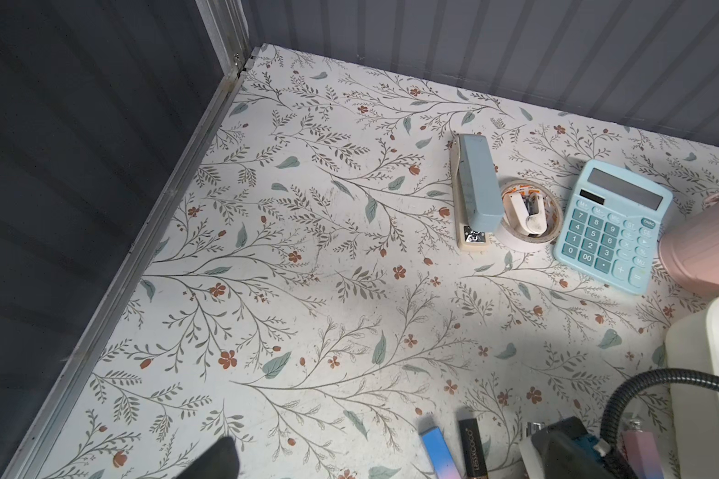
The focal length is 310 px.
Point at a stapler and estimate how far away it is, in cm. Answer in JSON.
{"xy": [479, 211], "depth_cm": 34.0}
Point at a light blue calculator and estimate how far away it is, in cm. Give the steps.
Pixel: (616, 207)
Endpoints: (596, 279), (630, 172)
Apparent size = √((630 - 596)² + (279 - 172)²) = 112 px
Real size ≈ 14.9 cm
Depth = focal length × real size / apparent size = 310 × 14.9 / 112 = 41.2 cm
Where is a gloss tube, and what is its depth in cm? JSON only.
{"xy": [448, 476], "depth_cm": 28.2}
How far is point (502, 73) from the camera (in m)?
0.488
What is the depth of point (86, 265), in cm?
34.7
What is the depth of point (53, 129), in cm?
29.1
